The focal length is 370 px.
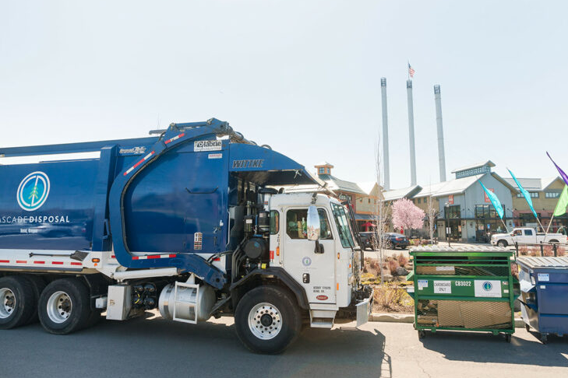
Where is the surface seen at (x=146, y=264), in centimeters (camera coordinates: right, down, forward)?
(-254, 141, 692)

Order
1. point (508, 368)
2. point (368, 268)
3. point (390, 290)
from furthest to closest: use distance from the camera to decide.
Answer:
point (368, 268)
point (390, 290)
point (508, 368)

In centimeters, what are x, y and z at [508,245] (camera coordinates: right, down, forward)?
(1899, 481, 3068)

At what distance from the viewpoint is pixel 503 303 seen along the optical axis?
6628 millimetres

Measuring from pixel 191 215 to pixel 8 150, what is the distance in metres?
4.87

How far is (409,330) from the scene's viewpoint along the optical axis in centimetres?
747

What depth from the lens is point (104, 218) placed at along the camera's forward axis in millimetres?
7119

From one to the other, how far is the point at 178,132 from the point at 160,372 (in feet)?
13.8

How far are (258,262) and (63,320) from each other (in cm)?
413

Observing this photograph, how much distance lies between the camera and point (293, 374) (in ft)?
17.1

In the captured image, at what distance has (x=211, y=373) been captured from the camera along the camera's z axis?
17.3 ft

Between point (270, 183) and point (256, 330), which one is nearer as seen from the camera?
point (256, 330)

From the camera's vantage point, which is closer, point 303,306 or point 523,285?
point 303,306

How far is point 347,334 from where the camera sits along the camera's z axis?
737cm

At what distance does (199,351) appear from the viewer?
246 inches

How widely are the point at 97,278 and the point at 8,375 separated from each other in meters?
2.36

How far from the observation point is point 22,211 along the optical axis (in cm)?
782

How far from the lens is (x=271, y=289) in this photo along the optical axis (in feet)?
20.1

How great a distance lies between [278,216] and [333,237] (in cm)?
101

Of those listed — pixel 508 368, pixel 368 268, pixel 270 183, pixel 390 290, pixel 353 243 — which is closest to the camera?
pixel 508 368

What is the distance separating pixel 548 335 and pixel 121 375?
24.3ft

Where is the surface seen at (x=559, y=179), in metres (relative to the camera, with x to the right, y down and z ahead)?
(38.93, -1.31, 51.23)
